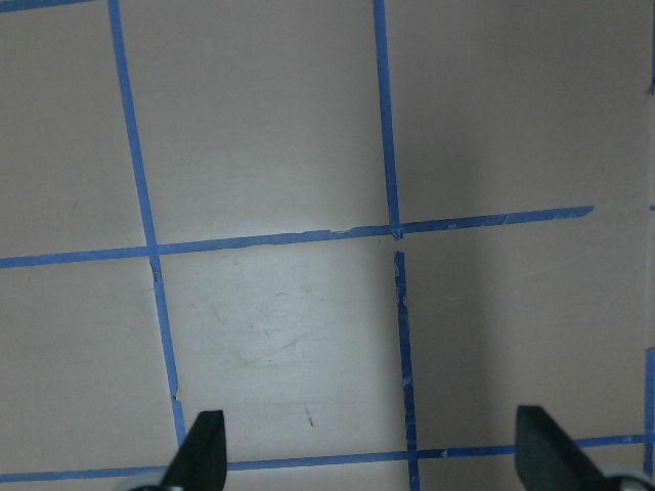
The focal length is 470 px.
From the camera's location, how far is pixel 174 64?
439 mm

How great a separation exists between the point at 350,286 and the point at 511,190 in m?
0.178

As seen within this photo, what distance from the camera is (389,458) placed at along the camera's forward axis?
499 mm

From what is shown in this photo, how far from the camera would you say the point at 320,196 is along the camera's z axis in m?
0.455

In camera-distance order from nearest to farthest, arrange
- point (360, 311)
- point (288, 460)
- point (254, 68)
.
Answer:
point (254, 68)
point (360, 311)
point (288, 460)

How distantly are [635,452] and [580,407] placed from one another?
7.8cm

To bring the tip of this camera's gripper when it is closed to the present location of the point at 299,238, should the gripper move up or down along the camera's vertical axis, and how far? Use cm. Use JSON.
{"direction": "up", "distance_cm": 6.6}

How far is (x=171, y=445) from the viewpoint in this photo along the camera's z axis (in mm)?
506

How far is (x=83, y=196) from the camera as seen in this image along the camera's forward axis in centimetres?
46.4

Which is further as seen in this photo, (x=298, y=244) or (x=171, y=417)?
(x=171, y=417)

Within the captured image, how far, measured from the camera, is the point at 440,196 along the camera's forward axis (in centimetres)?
45.1

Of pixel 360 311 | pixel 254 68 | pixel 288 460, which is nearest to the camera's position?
pixel 254 68

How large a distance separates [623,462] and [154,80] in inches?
23.84

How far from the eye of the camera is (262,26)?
1.412ft

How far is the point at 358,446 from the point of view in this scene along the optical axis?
0.498 metres

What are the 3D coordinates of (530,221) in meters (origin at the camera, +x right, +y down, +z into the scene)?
(0.190, -0.025, 0.452)

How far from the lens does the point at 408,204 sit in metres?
0.453

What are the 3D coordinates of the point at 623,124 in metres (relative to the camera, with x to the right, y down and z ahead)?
(0.269, -0.113, 0.434)

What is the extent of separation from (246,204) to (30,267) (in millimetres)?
231

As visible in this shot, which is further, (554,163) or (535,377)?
(535,377)

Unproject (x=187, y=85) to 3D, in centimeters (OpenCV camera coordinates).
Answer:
(-13.3, -15.1, 44.2)

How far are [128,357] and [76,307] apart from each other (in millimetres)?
73

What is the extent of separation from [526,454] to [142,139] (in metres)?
0.426

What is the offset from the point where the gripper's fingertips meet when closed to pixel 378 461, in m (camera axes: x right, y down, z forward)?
(0.038, 0.169, 0.340)

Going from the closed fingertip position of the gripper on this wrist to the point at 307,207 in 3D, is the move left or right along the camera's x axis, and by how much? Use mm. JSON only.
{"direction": "left", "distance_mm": 34}

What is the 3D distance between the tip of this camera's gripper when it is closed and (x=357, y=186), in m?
0.314
